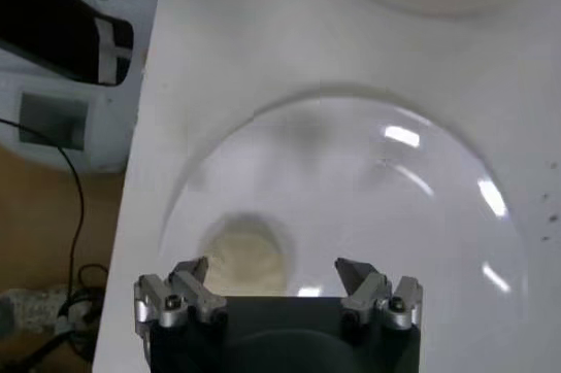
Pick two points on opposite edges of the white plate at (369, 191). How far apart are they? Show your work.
True size ≈ 30.3 cm
Edge pixels: (206, 159), (525, 283)
Size in the image = √((525 - 206)² + (283 - 159)²) = 342 px
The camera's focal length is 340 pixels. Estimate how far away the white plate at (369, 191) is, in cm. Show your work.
Depth = focal length · true size / size in the image = 340 · 30.3 / 342 = 30.1 cm
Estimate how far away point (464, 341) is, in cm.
30.4
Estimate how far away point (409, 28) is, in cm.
32.5
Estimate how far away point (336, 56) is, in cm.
32.3
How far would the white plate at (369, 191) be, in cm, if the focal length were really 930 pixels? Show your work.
Depth = focal length · true size / size in the image = 930 · 30.3 / 342 = 82.4 cm
